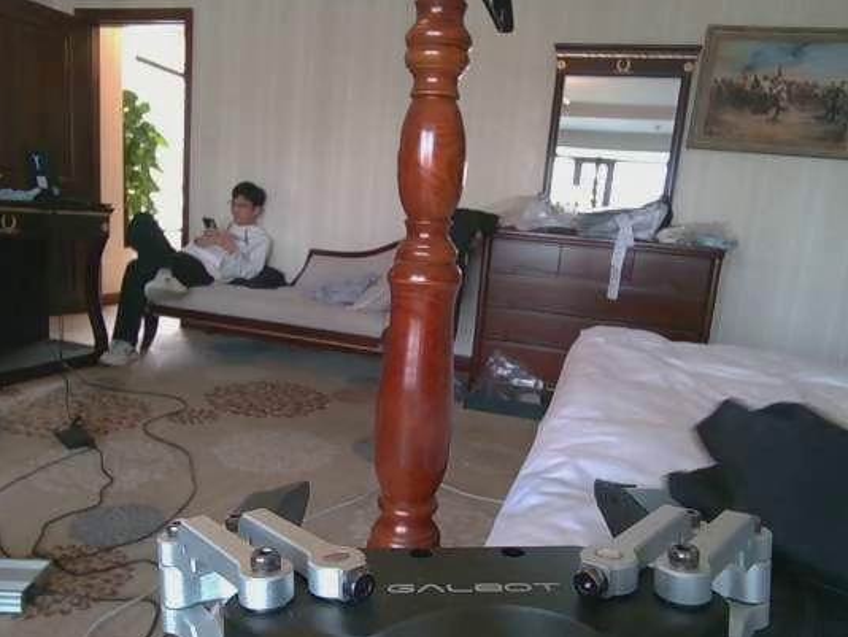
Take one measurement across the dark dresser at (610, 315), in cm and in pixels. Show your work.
Real span: about 113.6 cm
Endpoints: (481, 304), (710, 324)
Apparent span = sqrt((710 - 481)^2 + (324 - 304)^2) = 230 px
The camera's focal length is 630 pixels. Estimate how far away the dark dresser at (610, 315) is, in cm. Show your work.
Distance from the camera = focal length * real span / apparent span = 630 * 113.6 / 230 = 311.2 cm
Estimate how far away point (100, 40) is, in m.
4.400
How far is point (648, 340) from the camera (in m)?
1.636
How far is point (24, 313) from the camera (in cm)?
316.8
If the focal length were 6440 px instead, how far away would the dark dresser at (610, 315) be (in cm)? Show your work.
Distance from the camera = focal length * real span / apparent span = 6440 * 113.6 / 230 = 3180.8 cm
